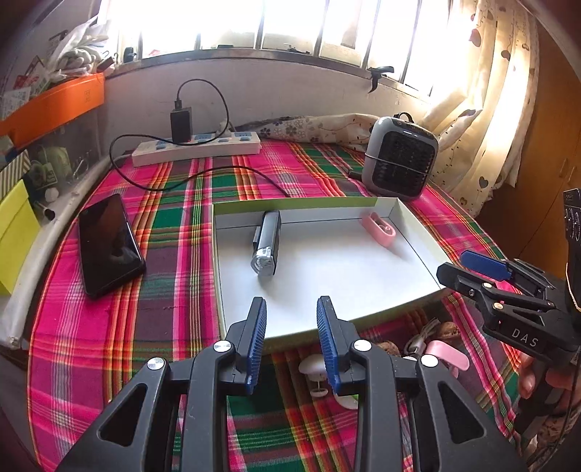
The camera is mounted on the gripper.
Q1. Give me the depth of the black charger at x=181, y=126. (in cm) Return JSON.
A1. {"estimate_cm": 33.4}

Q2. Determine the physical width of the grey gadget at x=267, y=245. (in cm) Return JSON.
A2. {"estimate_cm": 2.3}

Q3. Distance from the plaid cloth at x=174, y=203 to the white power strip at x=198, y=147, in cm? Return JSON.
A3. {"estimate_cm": 15.6}

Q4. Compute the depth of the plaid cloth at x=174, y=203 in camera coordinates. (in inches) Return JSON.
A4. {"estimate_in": 10.4}

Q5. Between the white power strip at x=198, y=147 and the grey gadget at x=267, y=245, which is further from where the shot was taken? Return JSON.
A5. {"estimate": "white power strip"}

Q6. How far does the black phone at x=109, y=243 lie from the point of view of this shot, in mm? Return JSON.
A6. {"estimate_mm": 187}

